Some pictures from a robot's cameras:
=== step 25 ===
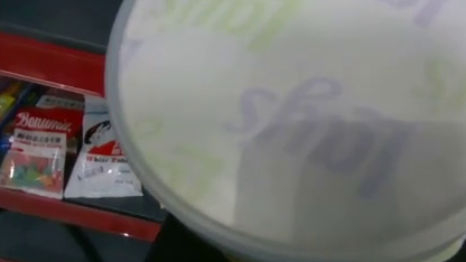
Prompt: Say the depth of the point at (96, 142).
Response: About 724 millimeters

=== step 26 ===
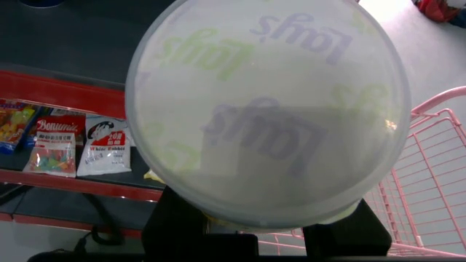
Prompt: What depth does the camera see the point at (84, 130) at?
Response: About 673 millimeters

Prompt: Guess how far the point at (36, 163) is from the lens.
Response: About 635 millimeters

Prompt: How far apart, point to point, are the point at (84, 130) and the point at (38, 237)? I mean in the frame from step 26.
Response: About 686 millimeters

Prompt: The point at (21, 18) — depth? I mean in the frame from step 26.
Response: About 344 millimeters

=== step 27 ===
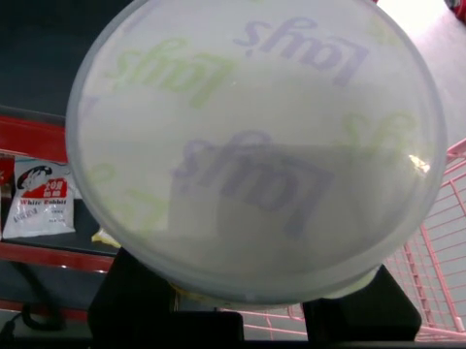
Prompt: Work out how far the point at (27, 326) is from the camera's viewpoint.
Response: About 934 millimeters

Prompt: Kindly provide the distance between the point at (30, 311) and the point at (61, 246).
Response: About 483 millimeters

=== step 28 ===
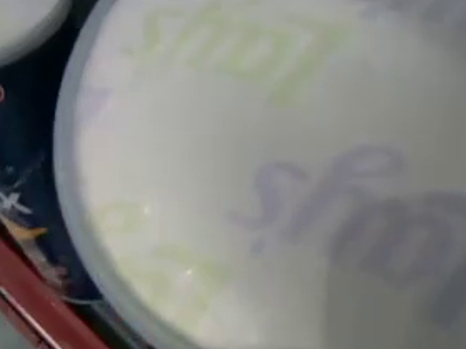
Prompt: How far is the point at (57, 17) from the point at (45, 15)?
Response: About 4 millimeters

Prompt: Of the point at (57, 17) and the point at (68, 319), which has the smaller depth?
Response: The point at (57, 17)

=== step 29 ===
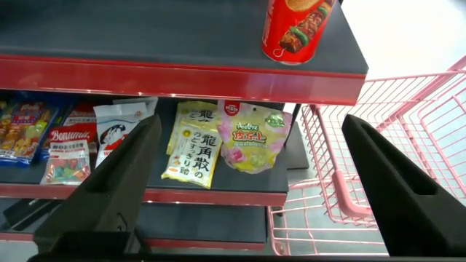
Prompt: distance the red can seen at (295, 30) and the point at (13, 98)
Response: About 871 millimeters

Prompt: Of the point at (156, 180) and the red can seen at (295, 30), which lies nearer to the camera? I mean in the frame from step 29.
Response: The red can seen at (295, 30)

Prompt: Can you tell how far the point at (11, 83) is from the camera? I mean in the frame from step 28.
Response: About 187 millimeters

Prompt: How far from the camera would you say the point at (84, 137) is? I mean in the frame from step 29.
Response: About 641 millimeters

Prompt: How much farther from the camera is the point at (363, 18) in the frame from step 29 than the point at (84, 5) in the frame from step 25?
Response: 1730 millimeters

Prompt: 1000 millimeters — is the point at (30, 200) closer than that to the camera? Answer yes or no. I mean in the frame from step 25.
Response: Yes

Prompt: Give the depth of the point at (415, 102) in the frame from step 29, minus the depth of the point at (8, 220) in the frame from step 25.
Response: -445 millimeters

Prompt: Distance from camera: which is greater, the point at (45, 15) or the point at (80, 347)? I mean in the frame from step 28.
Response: The point at (80, 347)

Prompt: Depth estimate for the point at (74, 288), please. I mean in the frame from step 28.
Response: About 324 millimeters

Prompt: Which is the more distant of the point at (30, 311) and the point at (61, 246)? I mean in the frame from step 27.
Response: The point at (30, 311)

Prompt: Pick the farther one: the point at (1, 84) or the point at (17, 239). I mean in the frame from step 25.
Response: The point at (17, 239)

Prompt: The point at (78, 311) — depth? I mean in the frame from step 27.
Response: About 939 millimeters

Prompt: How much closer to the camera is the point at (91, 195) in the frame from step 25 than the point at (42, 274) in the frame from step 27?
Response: 254 millimeters

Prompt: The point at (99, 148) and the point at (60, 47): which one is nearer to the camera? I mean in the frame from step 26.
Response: The point at (60, 47)

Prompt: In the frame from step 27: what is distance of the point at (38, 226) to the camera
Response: About 625 millimeters

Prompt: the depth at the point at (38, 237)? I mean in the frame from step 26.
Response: About 1005 millimeters

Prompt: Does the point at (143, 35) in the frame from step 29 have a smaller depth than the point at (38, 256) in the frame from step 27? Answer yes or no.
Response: Yes

